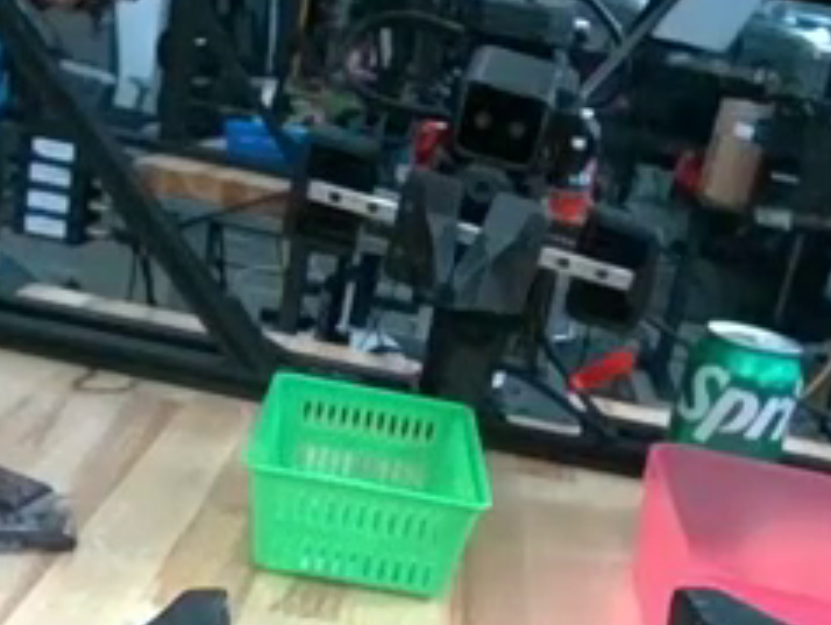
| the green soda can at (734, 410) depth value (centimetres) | 63 |
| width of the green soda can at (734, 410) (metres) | 0.06 |
